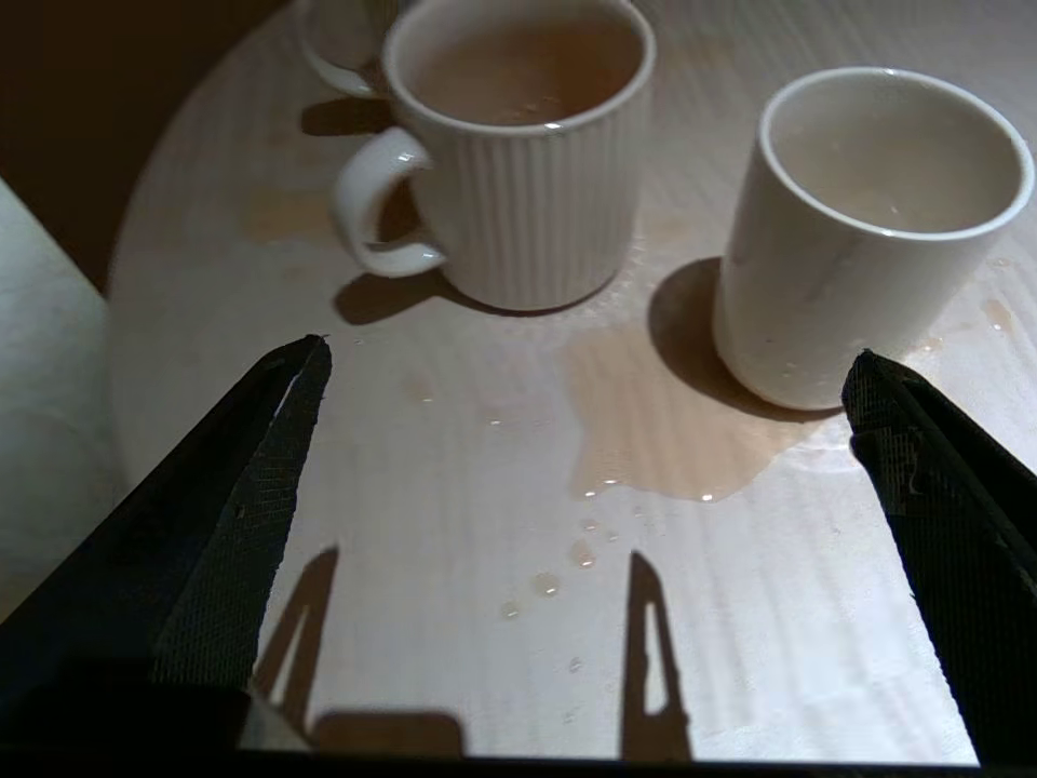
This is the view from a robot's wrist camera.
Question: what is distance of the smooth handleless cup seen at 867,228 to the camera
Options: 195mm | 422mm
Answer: 195mm

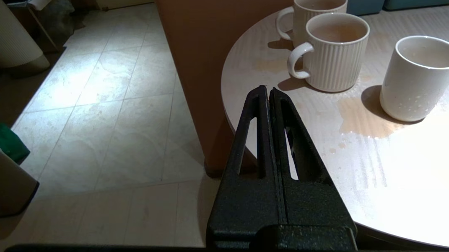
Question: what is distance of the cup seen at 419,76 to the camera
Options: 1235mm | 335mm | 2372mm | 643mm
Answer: 335mm

